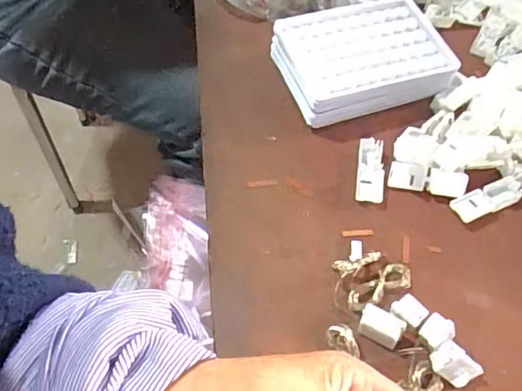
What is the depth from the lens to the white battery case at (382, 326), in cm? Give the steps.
Edge pixels: (361, 315), (401, 338)
Actual size across the line of sight: about 3.0 cm
Size in pixels = sqrt((401 - 361)^2 + (338 - 315)^2) = 46 px
Focal length: about 500 px
Depth = focal length * actual size / size in pixels = 500 * 3.0 / 46 = 32.6 cm
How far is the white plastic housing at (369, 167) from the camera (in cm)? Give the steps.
Edge pixels: (373, 137), (368, 203)
Actual size across the line of sight: about 5.1 cm
Size in pixels = sqrt((373 - 368)^2 + (203 - 137)^2) = 66 px
Depth = focal length * actual size / size in pixels = 500 * 5.1 / 66 = 38.6 cm
